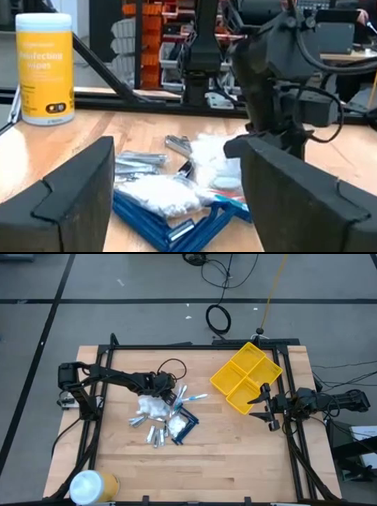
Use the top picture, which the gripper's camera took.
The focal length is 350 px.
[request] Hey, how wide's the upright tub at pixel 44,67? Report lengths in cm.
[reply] 10.7 centimetres.
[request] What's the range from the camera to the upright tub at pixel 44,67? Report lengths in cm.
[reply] 66.0 centimetres.
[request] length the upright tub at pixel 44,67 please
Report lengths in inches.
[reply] 8.5 inches.
